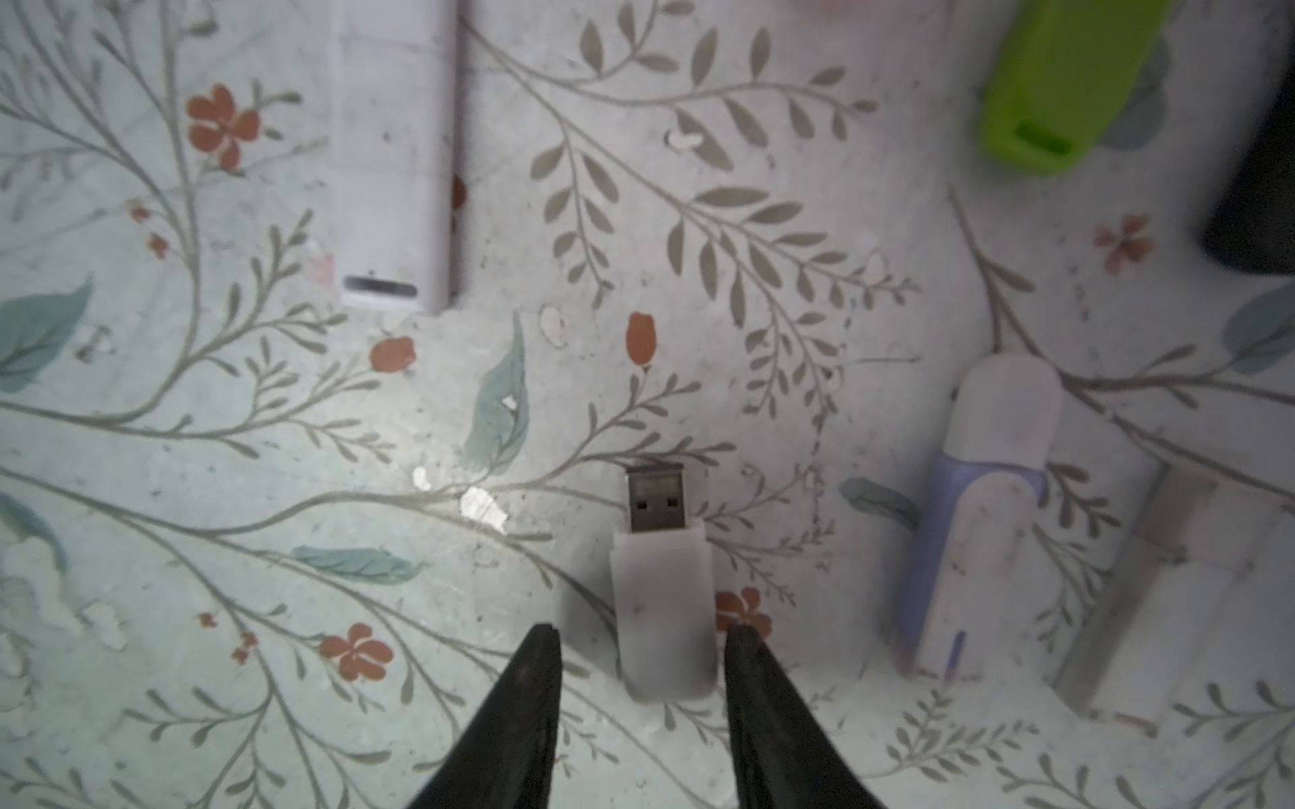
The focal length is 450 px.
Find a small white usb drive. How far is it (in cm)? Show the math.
Pixel: (662, 603)
Endpoints: (653, 463), (673, 701)
Apparent size = √((673 - 653)² + (701 - 463)²) = 239 px
Actual size ≈ 5.0 cm
Distance from the camera = focal length × actual size / apparent size = 450 × 5.0 / 239 = 9.4 cm
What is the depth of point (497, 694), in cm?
7.5
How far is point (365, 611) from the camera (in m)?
0.103
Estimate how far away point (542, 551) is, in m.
0.100
